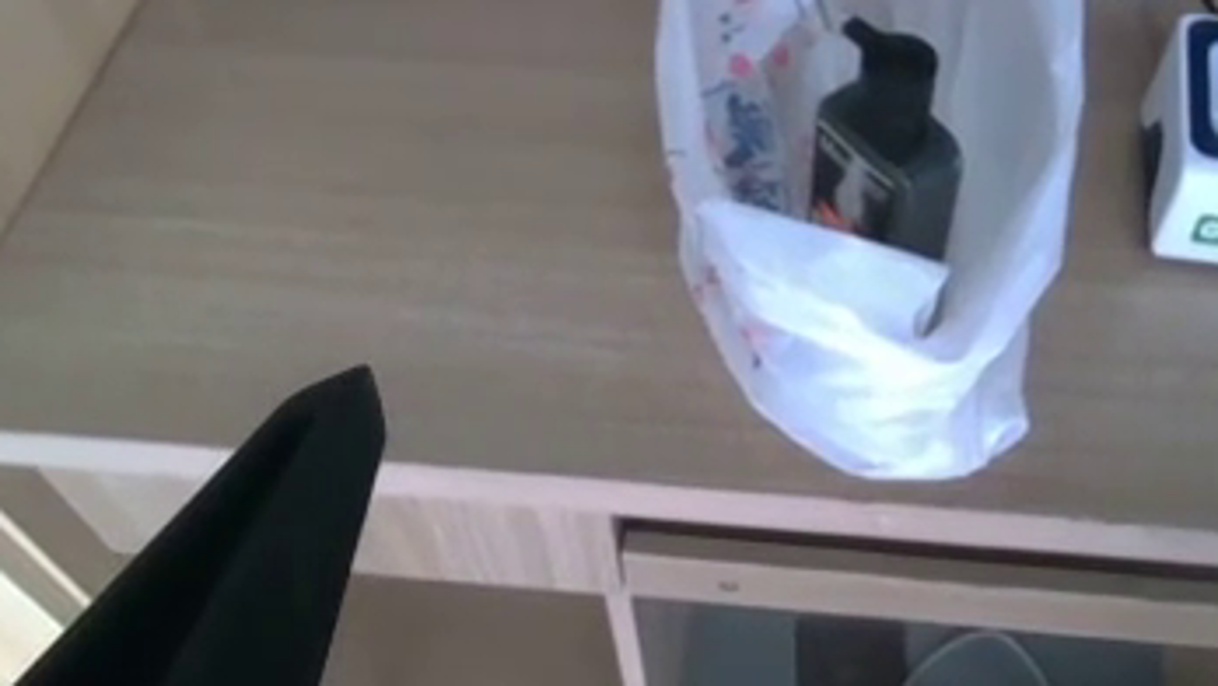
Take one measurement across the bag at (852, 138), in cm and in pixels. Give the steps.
True size ≈ 17.9 cm
Edges: (663, 138), (1076, 138)
Apparent size = 1076 − 663 = 413 px
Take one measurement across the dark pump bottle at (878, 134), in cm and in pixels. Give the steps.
True size ≈ 5.9 cm
Edges: (820, 122), (957, 152)
Apparent size = √((957 − 820)² + (152 − 122)²) = 140 px
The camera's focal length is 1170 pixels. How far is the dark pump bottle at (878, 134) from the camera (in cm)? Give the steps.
Distance from the camera = focal length × true size ÷ apparent size = 1170 × 5.9 ÷ 140 = 49.3 cm
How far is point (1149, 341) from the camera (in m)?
0.560
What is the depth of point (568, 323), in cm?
56.2
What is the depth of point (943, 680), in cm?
121.6
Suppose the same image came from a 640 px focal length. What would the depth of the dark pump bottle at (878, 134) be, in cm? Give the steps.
Distance from the camera = focal length × true size ÷ apparent size = 640 × 5.9 ÷ 140 = 27.0 cm
